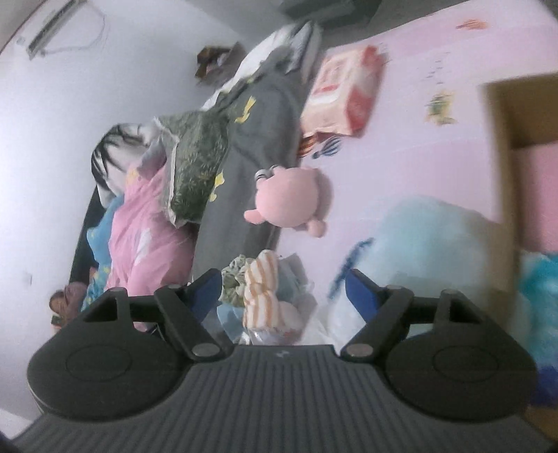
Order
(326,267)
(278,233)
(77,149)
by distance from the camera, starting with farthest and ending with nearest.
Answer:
(77,149) > (278,233) > (326,267)

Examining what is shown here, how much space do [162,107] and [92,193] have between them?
1137mm

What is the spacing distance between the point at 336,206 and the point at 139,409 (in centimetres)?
35.8

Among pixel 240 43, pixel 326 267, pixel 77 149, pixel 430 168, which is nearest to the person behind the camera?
pixel 430 168

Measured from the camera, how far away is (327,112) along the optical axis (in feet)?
1.25

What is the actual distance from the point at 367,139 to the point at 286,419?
384 millimetres

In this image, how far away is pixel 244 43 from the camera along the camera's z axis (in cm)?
240.1

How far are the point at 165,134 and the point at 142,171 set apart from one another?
6.64 inches

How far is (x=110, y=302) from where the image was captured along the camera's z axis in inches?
2.86

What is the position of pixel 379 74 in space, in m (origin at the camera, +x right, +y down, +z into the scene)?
(0.168, -0.252, 0.385)

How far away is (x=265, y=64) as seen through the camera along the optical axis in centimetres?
50.9

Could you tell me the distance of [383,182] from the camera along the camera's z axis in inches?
12.81

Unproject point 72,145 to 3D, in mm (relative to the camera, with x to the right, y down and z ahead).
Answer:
(-1999, -691, 1792)

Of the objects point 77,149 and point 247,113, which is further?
point 77,149

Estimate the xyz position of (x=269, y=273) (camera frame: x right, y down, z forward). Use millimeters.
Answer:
(-20, 76, 356)

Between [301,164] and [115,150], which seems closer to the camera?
[301,164]

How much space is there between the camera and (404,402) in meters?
0.04

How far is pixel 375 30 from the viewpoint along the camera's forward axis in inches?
47.10

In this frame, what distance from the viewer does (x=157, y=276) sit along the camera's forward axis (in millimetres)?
543

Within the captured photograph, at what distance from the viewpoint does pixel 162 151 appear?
89.9 centimetres

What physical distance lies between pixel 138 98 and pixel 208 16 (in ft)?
3.69

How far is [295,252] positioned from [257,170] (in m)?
0.16

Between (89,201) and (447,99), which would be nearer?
(447,99)
